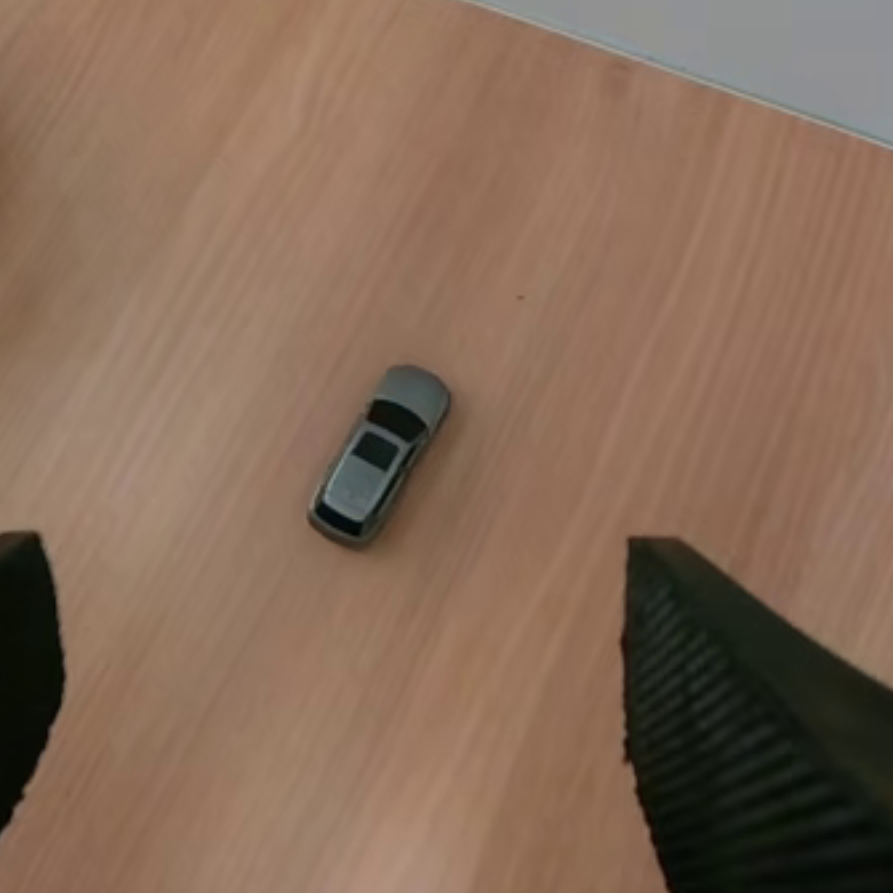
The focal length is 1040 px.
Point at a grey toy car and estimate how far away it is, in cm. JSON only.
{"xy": [411, 403], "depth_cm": 36.5}
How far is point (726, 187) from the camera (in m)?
0.412
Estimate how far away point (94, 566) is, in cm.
36.4
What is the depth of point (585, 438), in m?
0.375
